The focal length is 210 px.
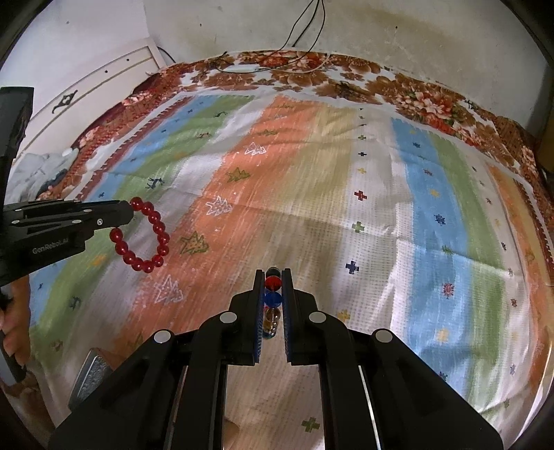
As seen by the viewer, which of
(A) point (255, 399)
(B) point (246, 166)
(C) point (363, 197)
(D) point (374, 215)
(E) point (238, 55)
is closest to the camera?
(A) point (255, 399)

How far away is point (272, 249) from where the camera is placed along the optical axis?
0.249 meters

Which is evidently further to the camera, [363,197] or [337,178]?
[337,178]

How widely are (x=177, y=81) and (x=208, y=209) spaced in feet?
2.592

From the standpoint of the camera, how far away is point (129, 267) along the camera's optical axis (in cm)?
23.0

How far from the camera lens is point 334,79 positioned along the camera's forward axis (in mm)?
582

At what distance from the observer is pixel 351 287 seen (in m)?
0.215

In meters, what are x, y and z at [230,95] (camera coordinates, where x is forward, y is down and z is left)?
(0.551, -0.403, 0.139)

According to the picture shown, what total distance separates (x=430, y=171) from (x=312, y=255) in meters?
0.310

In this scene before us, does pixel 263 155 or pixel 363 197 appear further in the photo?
pixel 263 155

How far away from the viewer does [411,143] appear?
0.390 metres

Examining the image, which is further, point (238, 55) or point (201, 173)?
point (238, 55)

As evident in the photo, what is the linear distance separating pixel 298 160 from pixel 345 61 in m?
0.645

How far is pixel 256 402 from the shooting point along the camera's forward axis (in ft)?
0.487

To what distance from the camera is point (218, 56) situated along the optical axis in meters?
0.749

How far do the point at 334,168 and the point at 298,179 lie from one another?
6.6cm

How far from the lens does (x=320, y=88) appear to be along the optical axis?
0.556m

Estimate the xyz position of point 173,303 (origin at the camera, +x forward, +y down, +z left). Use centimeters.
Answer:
(20.9, 8.6, 11.6)

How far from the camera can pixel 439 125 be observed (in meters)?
0.452

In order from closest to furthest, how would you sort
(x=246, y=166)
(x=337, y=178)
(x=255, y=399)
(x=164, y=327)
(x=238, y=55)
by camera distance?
(x=255, y=399) < (x=164, y=327) < (x=337, y=178) < (x=246, y=166) < (x=238, y=55)

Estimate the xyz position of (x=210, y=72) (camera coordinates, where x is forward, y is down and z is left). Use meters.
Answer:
(0.688, -0.643, 0.274)

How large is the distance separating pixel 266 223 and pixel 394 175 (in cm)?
23.1

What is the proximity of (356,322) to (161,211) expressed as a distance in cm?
29.9
